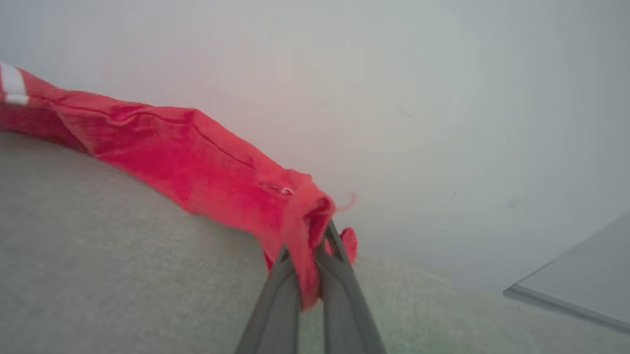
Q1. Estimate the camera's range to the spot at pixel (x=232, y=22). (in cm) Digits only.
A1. 26.3

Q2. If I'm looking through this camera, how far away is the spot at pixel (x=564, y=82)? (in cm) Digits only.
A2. 22.0

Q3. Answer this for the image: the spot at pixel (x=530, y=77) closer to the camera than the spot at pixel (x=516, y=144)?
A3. Yes

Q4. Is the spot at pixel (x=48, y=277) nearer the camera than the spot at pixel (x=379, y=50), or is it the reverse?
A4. spot at pixel (x=48, y=277)

